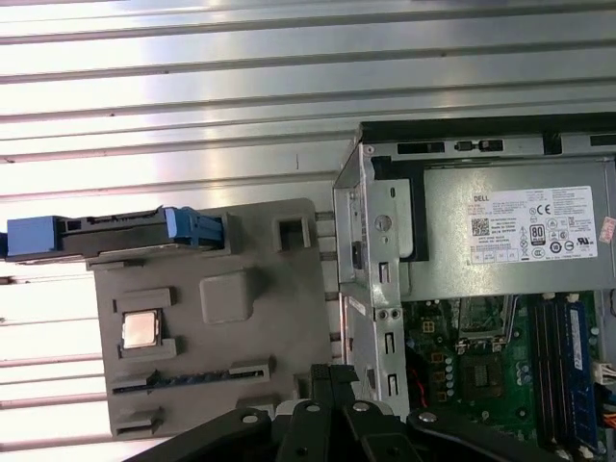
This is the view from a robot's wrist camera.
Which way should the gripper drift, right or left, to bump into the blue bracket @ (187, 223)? Left.
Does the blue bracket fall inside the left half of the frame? Yes.
